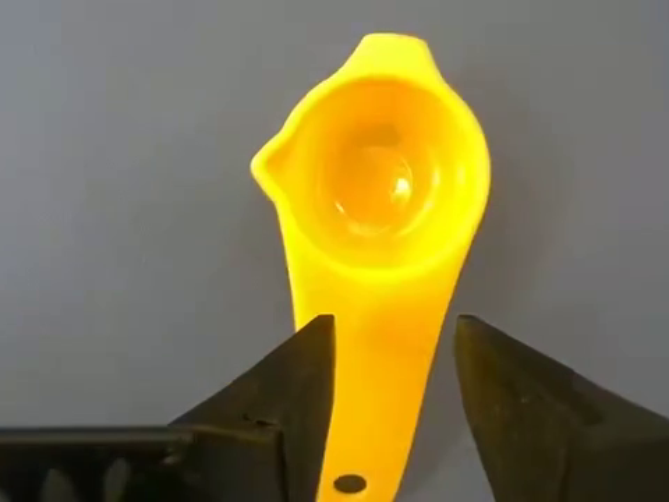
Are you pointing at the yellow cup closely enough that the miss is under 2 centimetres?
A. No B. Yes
A

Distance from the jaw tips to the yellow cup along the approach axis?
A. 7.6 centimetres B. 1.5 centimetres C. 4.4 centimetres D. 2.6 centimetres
C

